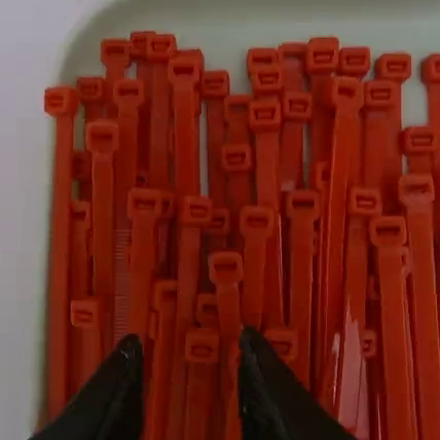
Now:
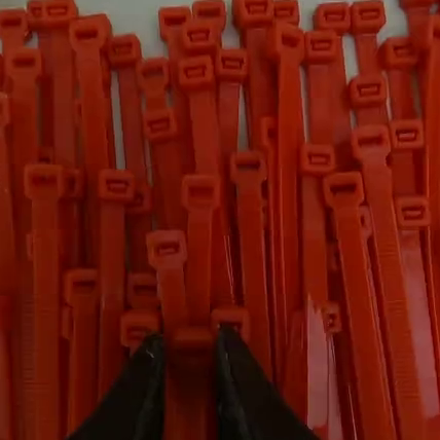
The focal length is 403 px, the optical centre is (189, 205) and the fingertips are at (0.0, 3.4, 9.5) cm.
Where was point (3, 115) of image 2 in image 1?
[113, 143]
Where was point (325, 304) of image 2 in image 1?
[362, 330]
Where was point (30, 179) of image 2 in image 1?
[133, 202]
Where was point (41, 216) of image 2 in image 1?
[140, 235]
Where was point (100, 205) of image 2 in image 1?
[181, 226]
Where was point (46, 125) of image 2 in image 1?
[143, 150]
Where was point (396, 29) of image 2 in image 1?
out of view
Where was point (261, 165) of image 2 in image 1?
[315, 203]
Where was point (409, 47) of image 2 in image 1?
out of view
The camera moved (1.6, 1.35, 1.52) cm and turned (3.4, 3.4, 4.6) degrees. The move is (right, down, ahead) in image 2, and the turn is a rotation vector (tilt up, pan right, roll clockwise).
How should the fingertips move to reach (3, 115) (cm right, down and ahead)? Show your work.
Match in image 1: (113, 143)
Lens distortion: small
With the camera's turn undone = (113, 143) rotated by (-3.4, -3.4, -4.6) degrees = (85, 174)
Parallax in x = 85 - 3 = 82 px
Pixels from centre = 85 - 189 = -104 px
Depth = (focal length × move right - pixels from centre × move ahead) / parallax = (403 × 1.6 - (-104) × 1.52) / 82 = (644.8 - (-158.08)) / 82 = 802.88 / 82 = 9.8 cm
Right of the camera = (x - centre x) × depth / focal length = (3 - 189) × 9.8 / 403 = -4.5 cm
Down from the camera = (y - centre y) × depth / focal length = (115 - 205) × 9.8 / 403 = -2.2 cm
From the fingertips = (right, down, depth) - fingertips = (-4.5, -2.2, 9.8) - (0.0, 3.4, 9.5) = (-4.5, -5.6, 0.3) cm
If I closed now, would that point be between the fingertips? no
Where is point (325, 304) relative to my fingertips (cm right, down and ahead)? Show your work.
Match in image 1: (362, 330)
Lens distortion: small
With the camera's turn undone = (362, 330) rotated by (-3.4, -3.4, -4.6) degrees = (348, 340)
Parallax in y = 340 - 304 = 36 px
Pixels from centre = 340 - 205 = 135 px
Depth = (focal length × move down - pixels from centre × move ahead) / parallax = (403 × 1.35 - 135 × 1.52) / 36 = (544.05 - 205.2) / 36 = 338.85 / 36 = 9.4 cm
Right of the camera = (x - centre x) × depth / focal length = (325 - 189) × 9.4 / 403 = 3.2 cm
Down from the camera = (y - centre y) × depth / focal length = (304 - 205) × 9.4 / 403 = 2.3 cm
From the fingertips = (right, down, depth) - fingertips = (3.2, 2.3, 9.4) - (0.0, 3.4, 9.5) = (3.2, -1.1, -0.1) cm
If I closed now, would that point be between the fingertips? maybe
